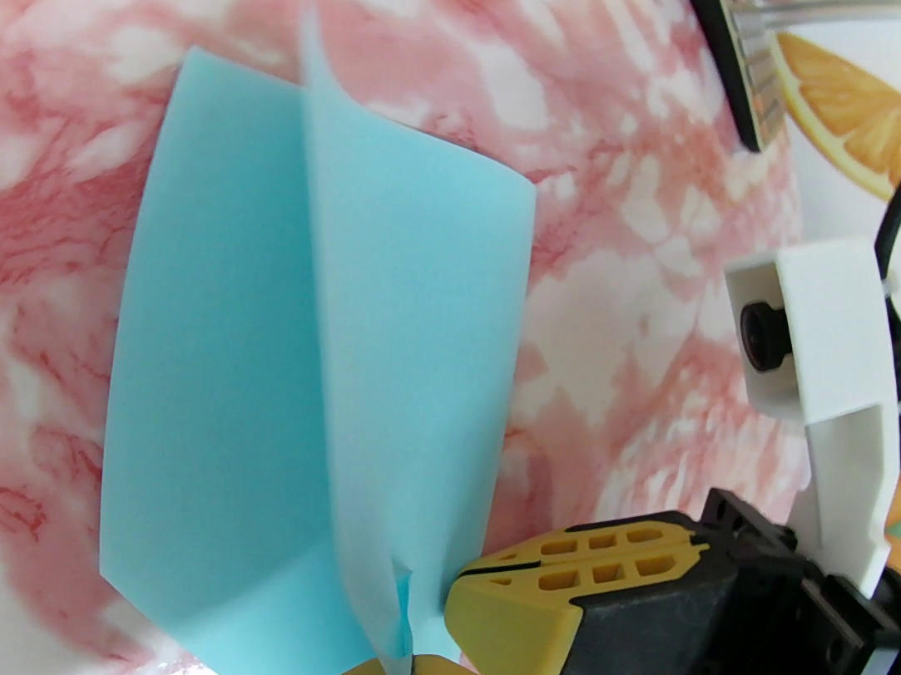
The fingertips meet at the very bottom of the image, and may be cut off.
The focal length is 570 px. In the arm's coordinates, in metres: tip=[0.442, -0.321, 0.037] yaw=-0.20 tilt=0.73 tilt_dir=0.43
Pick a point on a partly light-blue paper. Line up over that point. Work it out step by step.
Partly light-blue paper: at (314, 371)
Where the gripper would land: (293, 605)
Error right in the image ≈ 0.005 m
Error up in the image ≈ 0.050 m
Image right, in the arm's axes = (cos(yaw), sin(yaw)) = (cos(-0.20), sin(-0.20)) = (0.980, -0.199)
Image up, in the arm's axes = (-sin(yaw), cos(yaw)) = (0.199, 0.980)
Move = error right × image right + error up × image up = 0.005 × (0.980, -0.199) + 0.050 × (0.199, 0.980) = (0.015, 0.048) m
Target = tip + move = (0.442, -0.321) + (0.015, 0.048) = (0.457, -0.273) m
Distance to move = √(0.015² + 0.048²) = 0.050 m
Already lined up (within 0.02 m)? 0.050 ≥ 0.02, so no
